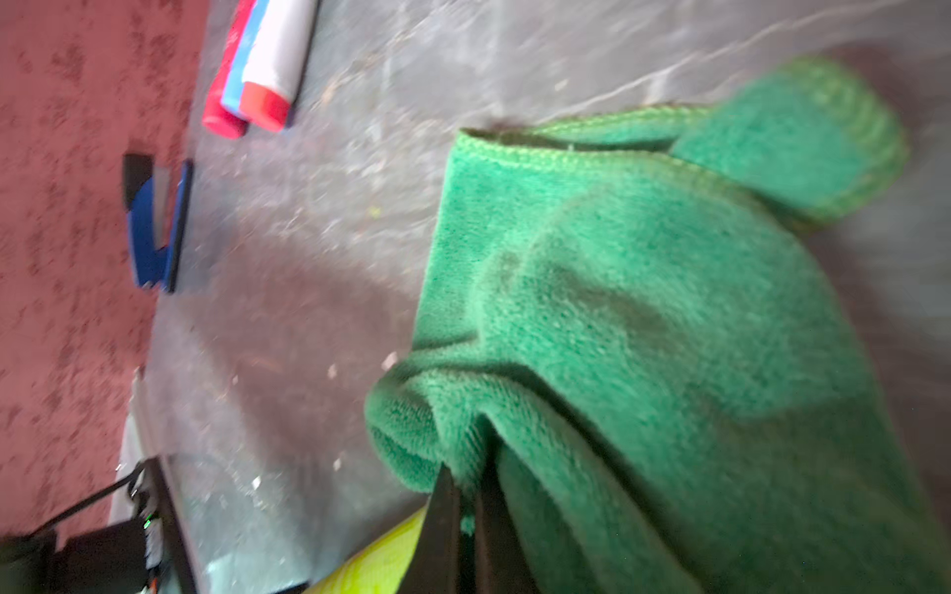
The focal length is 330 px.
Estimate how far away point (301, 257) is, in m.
0.214
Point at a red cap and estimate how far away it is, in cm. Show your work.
Pixel: (265, 108)
Edges: (255, 123), (271, 90)
Size in the image = sqrt((271 - 255)^2 + (123 - 90)^2) = 37 px
Actual size ≈ 2.5 cm
Depth = focal length * actual size / size in the image = 330 * 2.5 / 37 = 22.3 cm
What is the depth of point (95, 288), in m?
0.474
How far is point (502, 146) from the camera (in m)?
0.113
